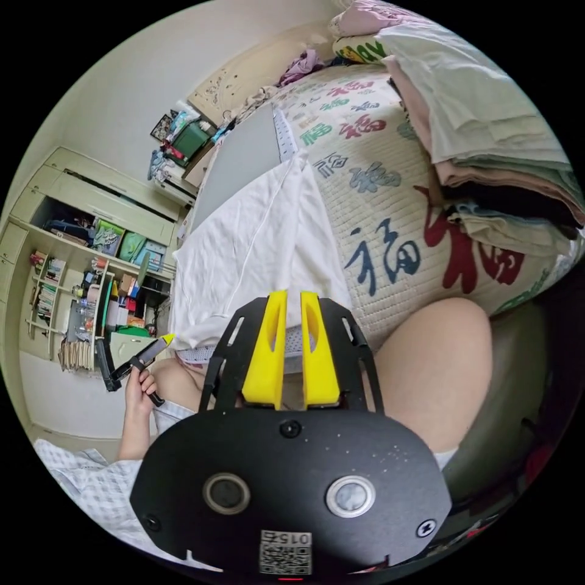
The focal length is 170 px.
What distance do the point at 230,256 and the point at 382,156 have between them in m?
0.408

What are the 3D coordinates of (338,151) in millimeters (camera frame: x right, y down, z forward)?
(108, -367, 327)

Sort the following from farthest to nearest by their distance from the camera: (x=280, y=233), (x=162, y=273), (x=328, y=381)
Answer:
(x=162, y=273) > (x=280, y=233) > (x=328, y=381)

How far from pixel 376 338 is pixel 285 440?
0.265m

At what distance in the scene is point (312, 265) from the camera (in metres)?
0.278

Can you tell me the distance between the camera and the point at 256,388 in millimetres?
63

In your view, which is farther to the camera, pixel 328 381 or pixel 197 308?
pixel 197 308

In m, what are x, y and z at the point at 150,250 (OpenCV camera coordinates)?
(-2.260, -0.762, 2.073)

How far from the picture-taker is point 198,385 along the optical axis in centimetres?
57.3

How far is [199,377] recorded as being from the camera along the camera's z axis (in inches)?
22.99

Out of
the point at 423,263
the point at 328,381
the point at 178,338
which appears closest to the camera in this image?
the point at 328,381

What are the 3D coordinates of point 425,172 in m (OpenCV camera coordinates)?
(0.249, -0.243, 0.216)

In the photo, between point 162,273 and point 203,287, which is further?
point 162,273

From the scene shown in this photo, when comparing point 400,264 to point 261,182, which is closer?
point 400,264

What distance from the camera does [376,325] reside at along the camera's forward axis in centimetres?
25.1

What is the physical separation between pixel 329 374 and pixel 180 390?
63.1cm

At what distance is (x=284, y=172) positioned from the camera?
0.353 m

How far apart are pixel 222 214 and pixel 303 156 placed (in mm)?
271

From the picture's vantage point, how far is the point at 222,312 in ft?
1.118

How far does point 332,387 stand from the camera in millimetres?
63

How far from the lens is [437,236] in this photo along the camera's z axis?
19.4 centimetres

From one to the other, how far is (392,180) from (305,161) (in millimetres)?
224

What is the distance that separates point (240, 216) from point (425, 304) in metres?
0.437
